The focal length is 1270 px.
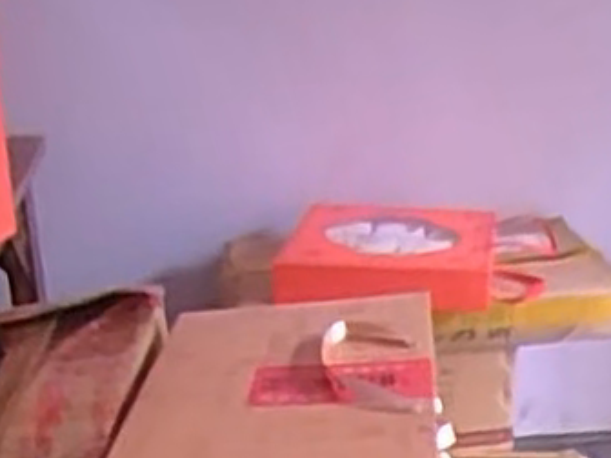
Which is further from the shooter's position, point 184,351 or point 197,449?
point 184,351

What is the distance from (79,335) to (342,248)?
0.896m

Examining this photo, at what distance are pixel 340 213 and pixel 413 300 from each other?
2.868 ft

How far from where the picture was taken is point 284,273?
2211mm

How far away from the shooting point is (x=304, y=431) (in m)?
1.237

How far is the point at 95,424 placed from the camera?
1310mm

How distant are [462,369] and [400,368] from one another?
0.870m

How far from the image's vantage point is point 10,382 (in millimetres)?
1418

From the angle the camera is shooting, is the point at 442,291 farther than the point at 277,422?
Yes

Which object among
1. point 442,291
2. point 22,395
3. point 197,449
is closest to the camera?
point 197,449

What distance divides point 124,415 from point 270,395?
0.506ft

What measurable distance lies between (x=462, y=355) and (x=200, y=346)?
85.3 cm

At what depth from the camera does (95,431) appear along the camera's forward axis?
1290 millimetres

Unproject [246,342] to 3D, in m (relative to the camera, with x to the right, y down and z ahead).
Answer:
(-0.069, 0.133, 1.476)

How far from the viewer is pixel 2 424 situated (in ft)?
4.338

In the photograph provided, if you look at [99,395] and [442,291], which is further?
[442,291]

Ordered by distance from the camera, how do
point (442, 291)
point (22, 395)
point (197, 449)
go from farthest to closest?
point (442, 291) > point (22, 395) > point (197, 449)

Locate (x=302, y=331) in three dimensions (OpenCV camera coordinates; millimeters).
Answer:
(-3, 123, 1519)

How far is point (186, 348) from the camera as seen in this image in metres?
1.488

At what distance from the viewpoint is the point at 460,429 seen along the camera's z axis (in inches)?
90.01

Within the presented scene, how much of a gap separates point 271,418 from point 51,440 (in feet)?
0.740

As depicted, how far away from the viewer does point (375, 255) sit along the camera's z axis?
7.506 ft

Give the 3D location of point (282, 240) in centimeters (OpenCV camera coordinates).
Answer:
(-4.3, 2.3, 240.9)
